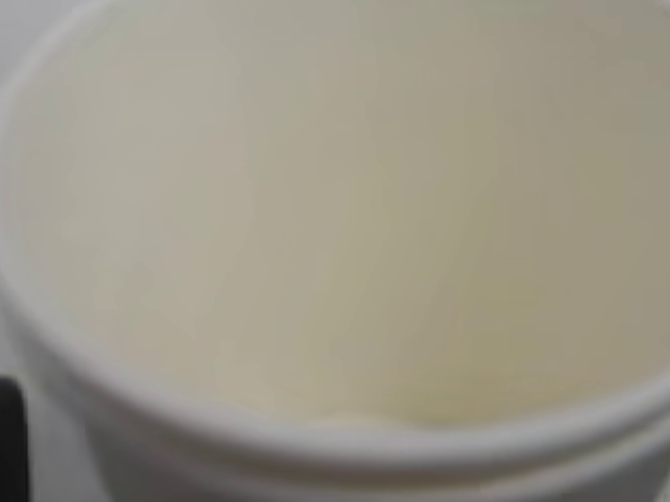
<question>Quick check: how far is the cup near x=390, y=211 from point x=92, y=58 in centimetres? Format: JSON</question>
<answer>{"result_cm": 4.4}</answer>
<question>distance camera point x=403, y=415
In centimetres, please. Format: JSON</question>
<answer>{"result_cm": 15.8}</answer>
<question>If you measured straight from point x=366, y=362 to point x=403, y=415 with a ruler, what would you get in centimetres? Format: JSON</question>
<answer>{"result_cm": 1.2}</answer>
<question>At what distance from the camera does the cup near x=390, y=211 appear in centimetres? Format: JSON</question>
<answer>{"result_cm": 13.5}</answer>
